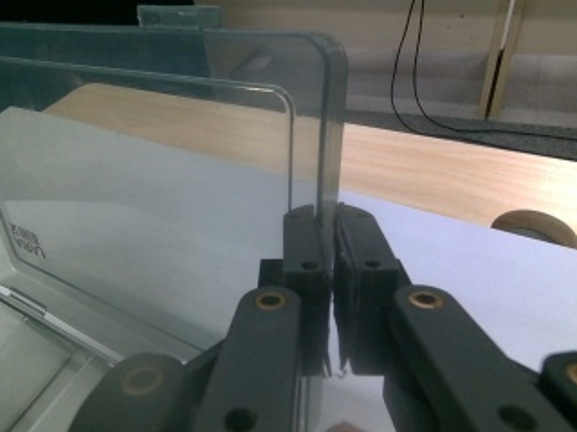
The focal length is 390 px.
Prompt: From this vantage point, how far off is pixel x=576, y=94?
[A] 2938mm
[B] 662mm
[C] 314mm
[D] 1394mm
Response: D

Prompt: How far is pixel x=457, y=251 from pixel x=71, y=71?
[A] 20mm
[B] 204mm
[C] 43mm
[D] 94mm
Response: B

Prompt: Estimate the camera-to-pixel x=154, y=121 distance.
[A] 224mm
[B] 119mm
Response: B

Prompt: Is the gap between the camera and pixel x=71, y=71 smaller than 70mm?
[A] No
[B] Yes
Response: A

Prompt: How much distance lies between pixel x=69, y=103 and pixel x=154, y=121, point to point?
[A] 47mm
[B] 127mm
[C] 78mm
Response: A

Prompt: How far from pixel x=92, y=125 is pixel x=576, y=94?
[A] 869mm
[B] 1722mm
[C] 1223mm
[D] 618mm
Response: B

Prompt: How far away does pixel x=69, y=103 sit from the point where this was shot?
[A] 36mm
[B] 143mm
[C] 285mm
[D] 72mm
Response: B

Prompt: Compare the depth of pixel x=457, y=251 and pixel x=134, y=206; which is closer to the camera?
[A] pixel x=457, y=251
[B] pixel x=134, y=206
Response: B

